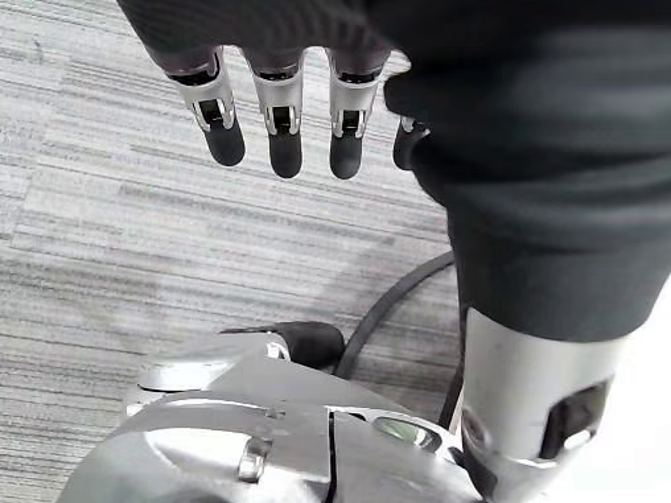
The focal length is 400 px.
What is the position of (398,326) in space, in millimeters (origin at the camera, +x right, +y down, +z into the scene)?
(93, 113, 593)

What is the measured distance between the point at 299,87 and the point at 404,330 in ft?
1.578

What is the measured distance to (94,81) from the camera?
1.914 ft

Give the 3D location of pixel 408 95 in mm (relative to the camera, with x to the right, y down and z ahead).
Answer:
(11, -24, 64)

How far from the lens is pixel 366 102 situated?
172mm

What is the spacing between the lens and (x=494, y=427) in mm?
80

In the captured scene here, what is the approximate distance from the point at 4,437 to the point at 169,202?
0.351 metres

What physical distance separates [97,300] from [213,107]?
469 mm

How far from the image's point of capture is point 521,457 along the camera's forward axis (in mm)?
81

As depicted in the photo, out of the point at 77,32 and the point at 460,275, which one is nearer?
the point at 460,275

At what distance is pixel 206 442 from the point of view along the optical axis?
93mm

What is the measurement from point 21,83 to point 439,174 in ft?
2.335

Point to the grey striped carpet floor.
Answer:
[27,205]

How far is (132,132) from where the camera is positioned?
22.82 inches

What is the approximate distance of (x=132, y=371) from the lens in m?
0.507

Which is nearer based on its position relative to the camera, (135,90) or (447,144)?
(447,144)

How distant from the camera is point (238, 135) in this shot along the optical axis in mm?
179

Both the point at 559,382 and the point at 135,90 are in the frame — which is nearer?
the point at 559,382
